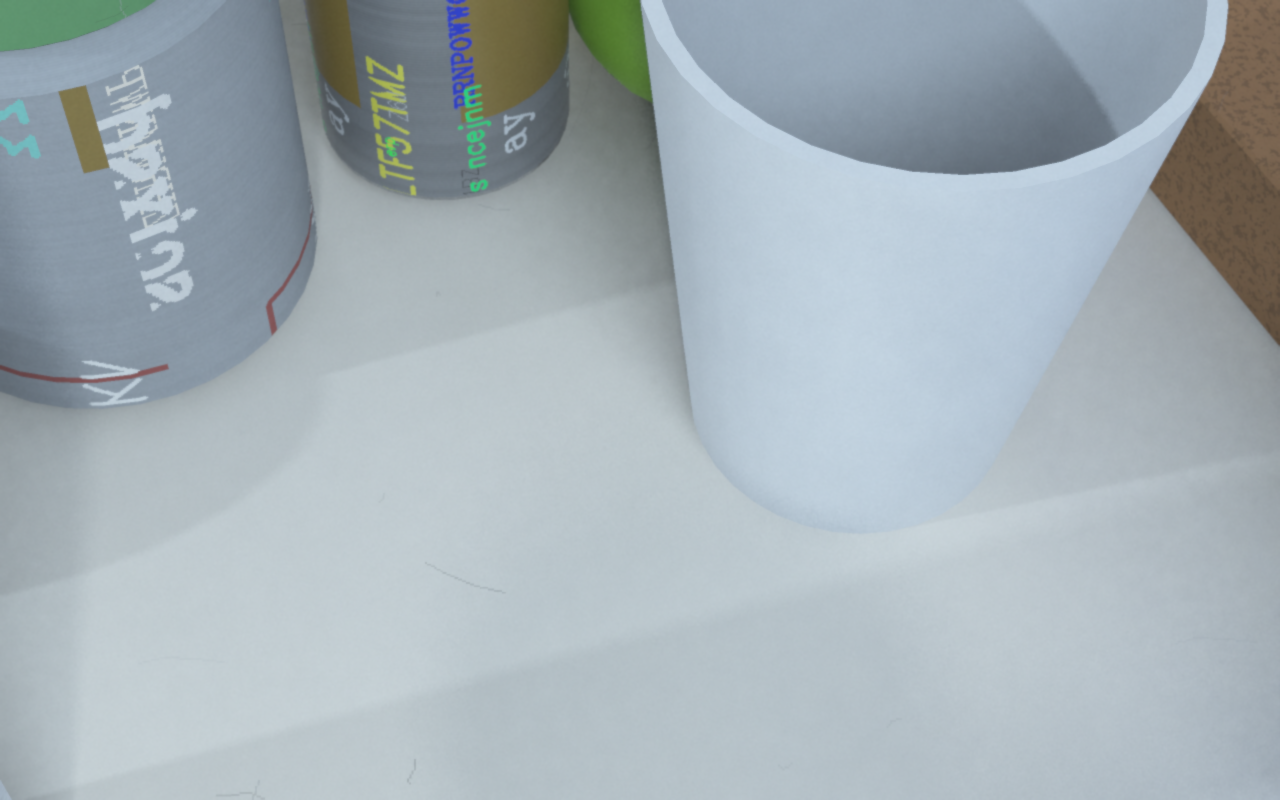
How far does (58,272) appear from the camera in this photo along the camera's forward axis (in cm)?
33.6

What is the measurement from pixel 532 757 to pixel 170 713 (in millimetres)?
64

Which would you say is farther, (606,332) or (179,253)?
(606,332)

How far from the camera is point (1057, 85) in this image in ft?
1.109

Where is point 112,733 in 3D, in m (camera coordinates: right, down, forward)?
(-0.091, 0.058, 0.337)

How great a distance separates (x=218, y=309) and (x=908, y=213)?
0.146 meters

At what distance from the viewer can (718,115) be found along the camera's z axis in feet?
0.900

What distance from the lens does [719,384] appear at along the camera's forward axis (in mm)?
342

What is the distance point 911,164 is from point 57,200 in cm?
15.6

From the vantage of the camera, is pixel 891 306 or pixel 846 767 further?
pixel 846 767

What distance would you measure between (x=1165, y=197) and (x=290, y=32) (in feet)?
0.640

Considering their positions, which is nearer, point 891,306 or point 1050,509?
point 891,306

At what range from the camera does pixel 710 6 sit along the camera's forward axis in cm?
32.5

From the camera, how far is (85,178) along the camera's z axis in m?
0.319

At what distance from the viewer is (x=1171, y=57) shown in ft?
0.987

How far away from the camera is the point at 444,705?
342mm

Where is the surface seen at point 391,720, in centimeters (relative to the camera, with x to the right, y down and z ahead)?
(-4.3, 5.6, 34.0)
